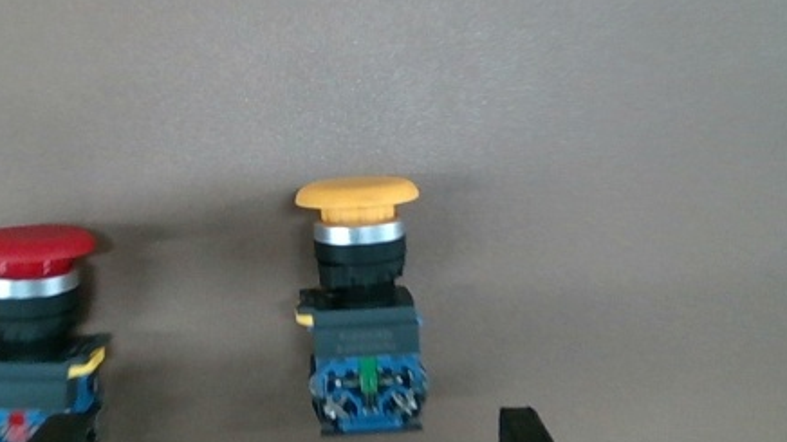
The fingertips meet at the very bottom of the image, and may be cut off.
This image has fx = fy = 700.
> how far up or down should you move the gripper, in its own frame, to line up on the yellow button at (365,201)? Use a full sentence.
The TCP, moving up or down in the gripper's frame to center on the yellow button at (365,201), needs to go 43 millimetres up.
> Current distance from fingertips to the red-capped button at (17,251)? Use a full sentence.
The gap between the jaw tips and the red-capped button at (17,251) is about 107 millimetres.
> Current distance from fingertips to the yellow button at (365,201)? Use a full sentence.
The gap between the jaw tips and the yellow button at (365,201) is about 77 millimetres.
